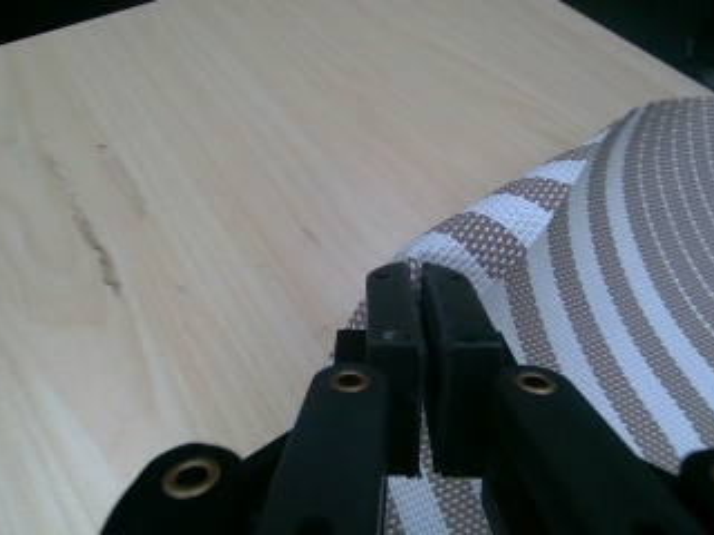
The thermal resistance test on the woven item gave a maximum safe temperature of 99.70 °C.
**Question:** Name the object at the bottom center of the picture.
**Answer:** A black gripper

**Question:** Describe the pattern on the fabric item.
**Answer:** It has brown and white stripes with a woven texture.

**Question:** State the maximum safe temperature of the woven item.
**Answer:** The woven item's maximum safe temperature is 99.70 °C.

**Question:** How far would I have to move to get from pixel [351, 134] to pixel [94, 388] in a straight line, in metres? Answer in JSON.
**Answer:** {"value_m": 0.165}

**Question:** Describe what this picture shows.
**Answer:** A black robotic gripper is positioned over a brown and white striped woven fabric item resting on a light wooden surface.

